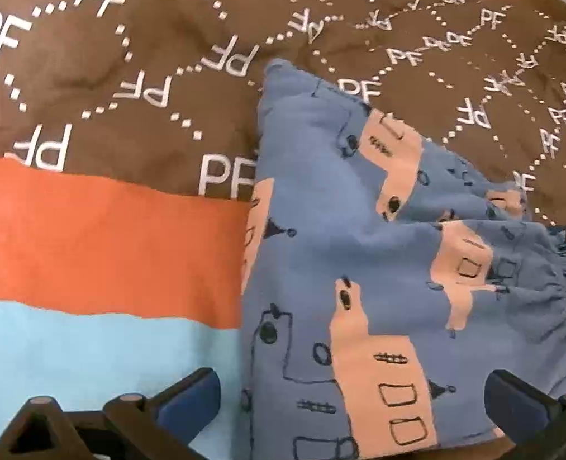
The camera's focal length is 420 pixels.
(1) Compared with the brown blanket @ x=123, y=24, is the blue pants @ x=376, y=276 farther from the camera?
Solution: no
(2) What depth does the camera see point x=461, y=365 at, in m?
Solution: 0.164 metres
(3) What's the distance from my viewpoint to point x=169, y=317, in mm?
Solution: 159 millimetres
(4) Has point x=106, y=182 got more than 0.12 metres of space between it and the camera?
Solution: yes
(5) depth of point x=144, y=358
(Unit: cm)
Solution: 14.1 centimetres
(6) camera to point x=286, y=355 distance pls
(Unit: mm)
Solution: 142 millimetres
